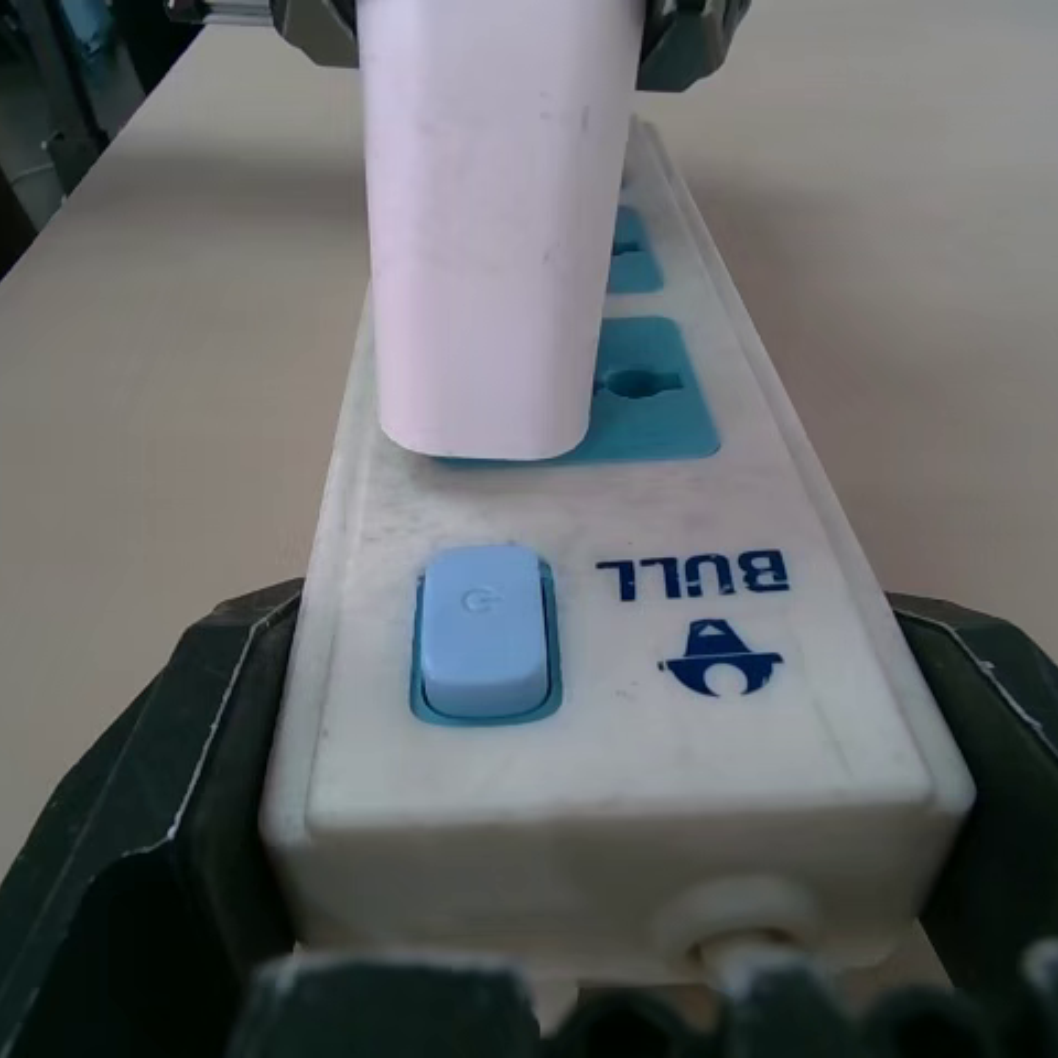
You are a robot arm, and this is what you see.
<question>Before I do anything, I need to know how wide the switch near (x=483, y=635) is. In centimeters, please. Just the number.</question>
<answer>1.0</answer>
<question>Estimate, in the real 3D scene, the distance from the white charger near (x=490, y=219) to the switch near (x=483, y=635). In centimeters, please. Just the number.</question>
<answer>3.6</answer>
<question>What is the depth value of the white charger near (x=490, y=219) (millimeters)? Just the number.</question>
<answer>75</answer>
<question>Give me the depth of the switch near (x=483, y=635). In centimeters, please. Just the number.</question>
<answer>7.2</answer>
